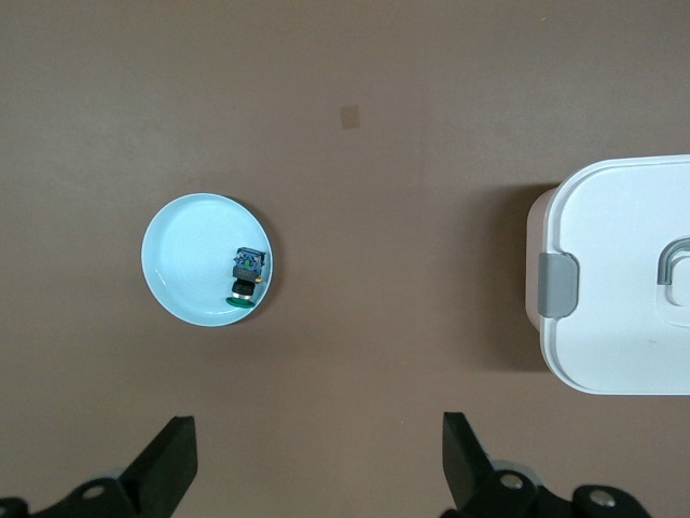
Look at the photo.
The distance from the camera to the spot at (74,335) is 24.7 in.
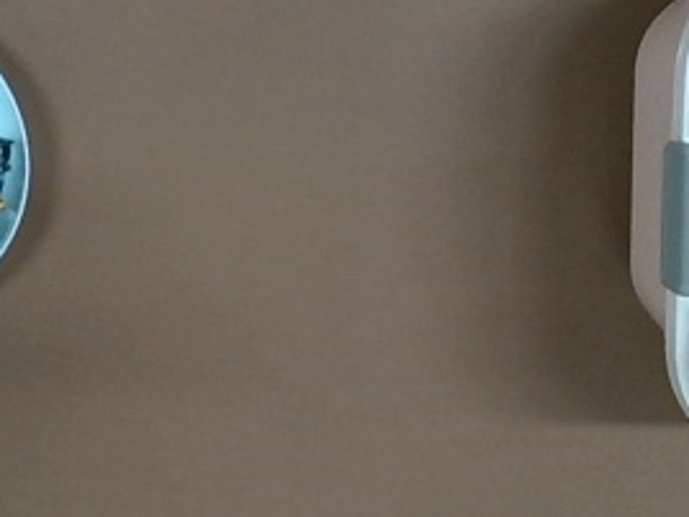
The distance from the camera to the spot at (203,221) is 22.7 in.
